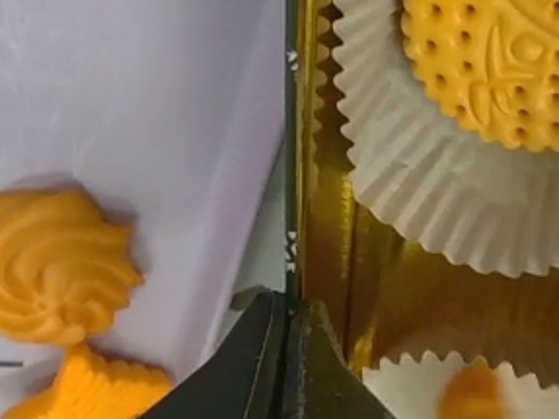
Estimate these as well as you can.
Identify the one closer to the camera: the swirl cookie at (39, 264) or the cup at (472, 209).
the cup
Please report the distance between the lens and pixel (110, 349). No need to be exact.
0.20 m
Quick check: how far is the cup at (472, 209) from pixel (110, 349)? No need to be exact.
0.10 m
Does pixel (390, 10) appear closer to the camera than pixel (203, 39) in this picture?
yes
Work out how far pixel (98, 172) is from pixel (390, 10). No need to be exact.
0.08 m
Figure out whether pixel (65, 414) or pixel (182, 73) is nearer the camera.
pixel (182, 73)
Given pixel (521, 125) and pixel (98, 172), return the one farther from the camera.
pixel (98, 172)
